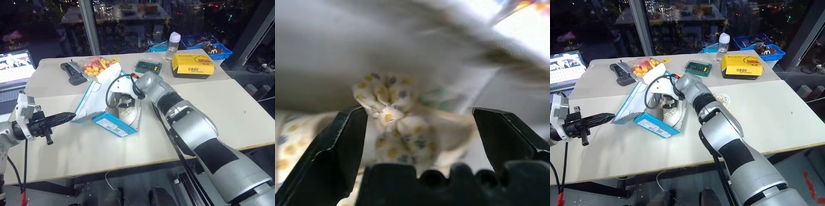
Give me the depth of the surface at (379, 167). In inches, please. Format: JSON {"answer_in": 2.2}
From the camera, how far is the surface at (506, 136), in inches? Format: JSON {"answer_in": 2.9}
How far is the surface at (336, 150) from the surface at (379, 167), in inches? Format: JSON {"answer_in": 0.7}
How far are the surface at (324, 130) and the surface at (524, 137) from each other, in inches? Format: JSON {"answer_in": 3.1}
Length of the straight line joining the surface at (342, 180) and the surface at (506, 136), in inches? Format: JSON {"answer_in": 2.8}
